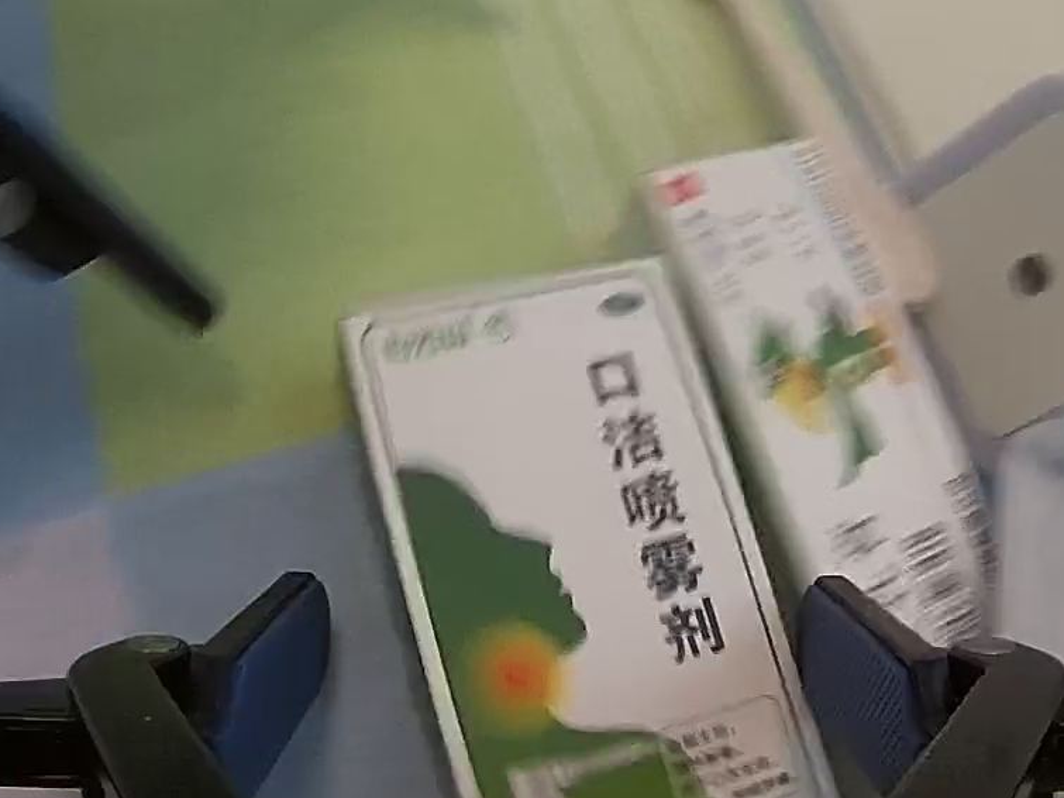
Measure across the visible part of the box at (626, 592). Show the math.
Physical span: about 5.2 cm
Opposite edges: (420, 649), (759, 556)
Span in the image = sqrt((759 - 420)^2 + (649 - 556)^2) = 352 px
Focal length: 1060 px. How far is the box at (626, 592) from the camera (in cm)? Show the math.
Distance = focal length * physical span / span in the image = 1060 * 5.2 / 352 = 15.7 cm
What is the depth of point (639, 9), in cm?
22.8
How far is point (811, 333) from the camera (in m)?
0.176
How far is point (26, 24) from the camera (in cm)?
19.9
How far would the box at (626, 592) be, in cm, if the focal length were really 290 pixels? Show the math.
Distance = focal length * physical span / span in the image = 290 * 5.2 / 352 = 4.3 cm
